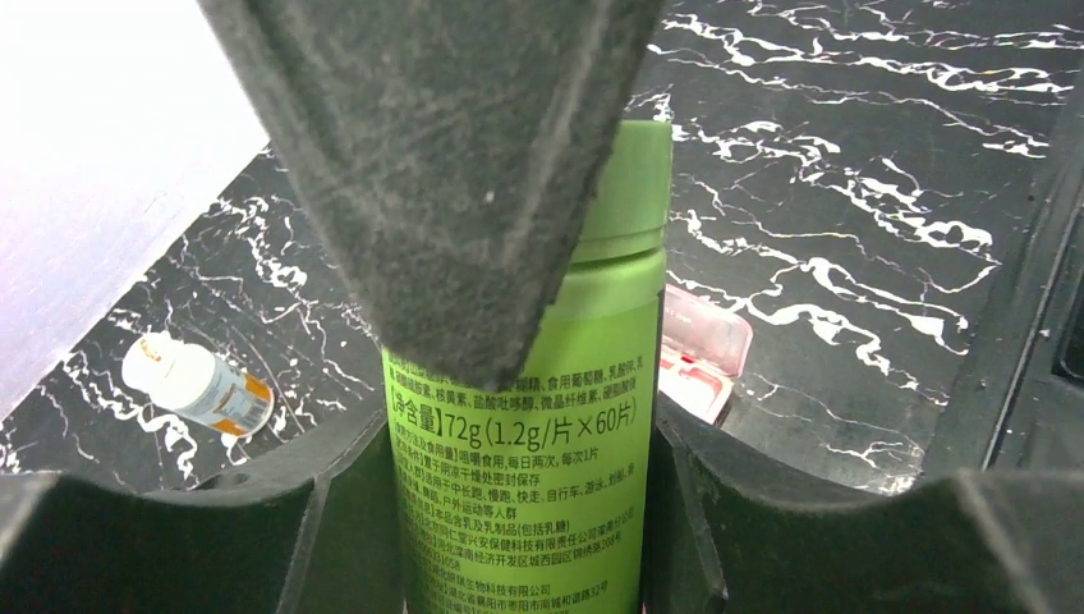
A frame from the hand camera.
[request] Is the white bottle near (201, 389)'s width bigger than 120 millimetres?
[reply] No.
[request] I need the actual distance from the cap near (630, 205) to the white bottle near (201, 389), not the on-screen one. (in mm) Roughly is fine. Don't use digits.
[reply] Four hundred nineteen millimetres.
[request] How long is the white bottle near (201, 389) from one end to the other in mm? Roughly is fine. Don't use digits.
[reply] One hundred fifteen millimetres.
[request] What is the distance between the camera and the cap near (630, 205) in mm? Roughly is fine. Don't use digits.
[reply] Seventy-six millimetres.
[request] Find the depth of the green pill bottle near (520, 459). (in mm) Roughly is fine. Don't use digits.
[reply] Eighty-one millimetres.
